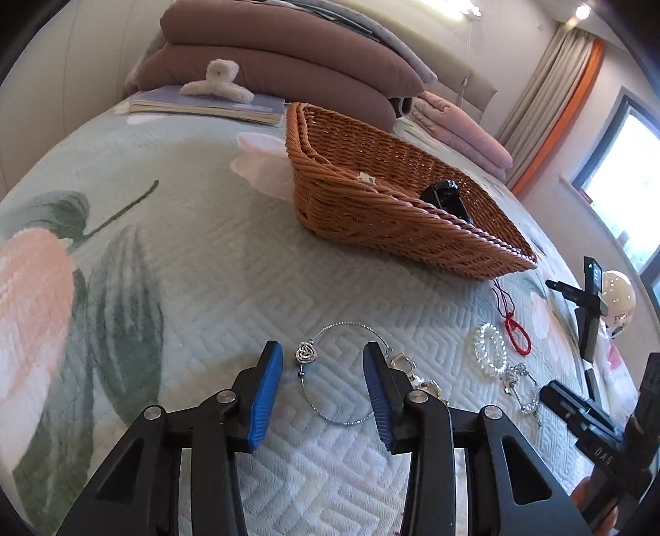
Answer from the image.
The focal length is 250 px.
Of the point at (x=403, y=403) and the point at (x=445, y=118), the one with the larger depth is the point at (x=445, y=118).
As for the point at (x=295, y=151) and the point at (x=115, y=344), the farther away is the point at (x=295, y=151).
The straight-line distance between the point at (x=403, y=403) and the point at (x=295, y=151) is 13.1 centimetres.
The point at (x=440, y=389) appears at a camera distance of 14.2 centimetres.
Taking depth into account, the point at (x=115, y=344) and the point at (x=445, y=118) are 138.4 centimetres apart.
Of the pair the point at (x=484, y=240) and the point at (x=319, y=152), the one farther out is the point at (x=319, y=152).
